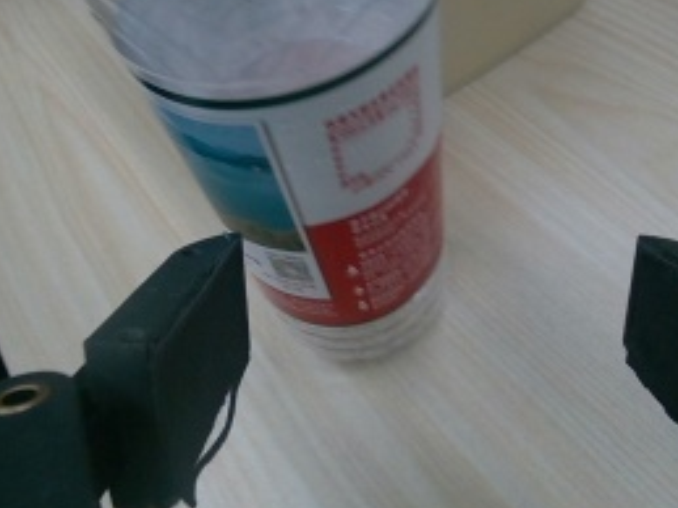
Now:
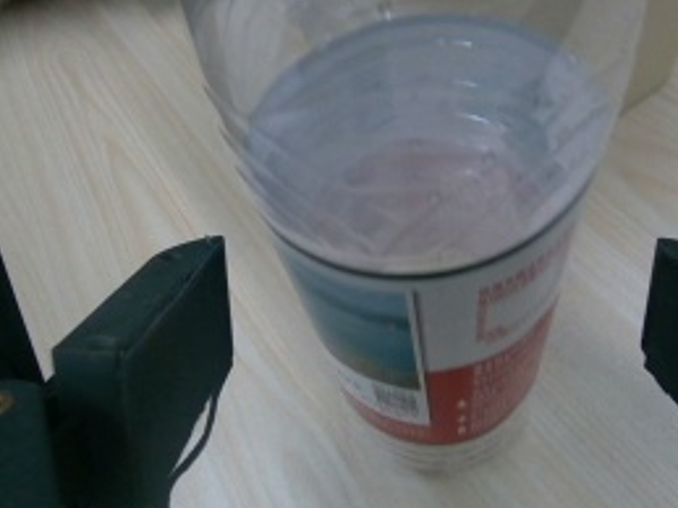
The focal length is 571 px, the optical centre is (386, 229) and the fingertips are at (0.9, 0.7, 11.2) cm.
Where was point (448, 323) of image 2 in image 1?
[307, 162]
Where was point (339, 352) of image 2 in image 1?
[229, 219]
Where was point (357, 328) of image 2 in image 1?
[229, 179]
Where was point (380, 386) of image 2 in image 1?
[273, 253]
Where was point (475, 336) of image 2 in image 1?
[338, 181]
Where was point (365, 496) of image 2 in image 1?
[291, 390]
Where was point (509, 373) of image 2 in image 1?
[392, 236]
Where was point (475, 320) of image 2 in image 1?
[332, 160]
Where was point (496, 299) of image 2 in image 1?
[346, 136]
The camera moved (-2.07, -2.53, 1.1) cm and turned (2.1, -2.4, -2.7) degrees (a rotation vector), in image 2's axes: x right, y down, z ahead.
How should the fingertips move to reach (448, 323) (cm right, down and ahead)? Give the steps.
In image 1: (307, 162)
Lens distortion: small
Without the rotation = (307, 162) rotated by (-2.1, 2.4, 2.7) degrees = (334, 180)
Disparity in y = 180 - 323 = -143 px
Pixels from centre = 180 - 229 = -49 px
Depth = (focal length · move down - pixels from centre · move ahead) / disparity = (571 · (-2.53) - (-49) · 1.1) / (-143) = (-1444.63 - (-53.9)) / (-143) = -1390.73 / (-143) = 9.7 cm
Right of the camera = (x - centre x) · depth / focal length = (448 - 386) · 9.7 / 571 = 1.1 cm
Down from the camera = (y - centre y) · depth / focal length = (323 - 229) · 9.7 / 571 = 1.6 cm
From the fingertips = (right, down, depth) - fingertips = (1.1, 1.6, 9.7) - (0.9, 0.7, 11.2) = (0.2, 0.9, -1.5) cm
Would closing now pinch that exact spot? yes
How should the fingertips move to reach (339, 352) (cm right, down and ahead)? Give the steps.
In image 1: (229, 219)
Lens distortion: small
Without the rotation = (229, 219) rotated by (-2.1, 2.4, 2.7) degrees = (255, 233)
Disparity in y = 233 - 352 = -119 px
Pixels from centre = 233 - 229 = 4 px
Depth = (focal length · move down - pixels from centre · move ahead) / disparity = (571 · (-2.53) - 4 · 1.1) / (-119) = (-1444.63 - 4.4) / (-119) = -1449.03 / (-119) = 12.2 cm
Right of the camera = (x - centre x) · depth / focal length = (339 - 386) · 12.2 / 571 = -1.0 cm
Down from the camera = (y - centre y) · depth / focal length = (352 - 229) · 12.2 / 571 = 2.6 cm
From the fingertips = (right, down, depth) - fingertips = (-1.0, 2.6, 12.2) - (0.9, 0.7, 11.2) = (-1.9, 1.9, 1.0) cm
Would closing now pinch that exact spot? no
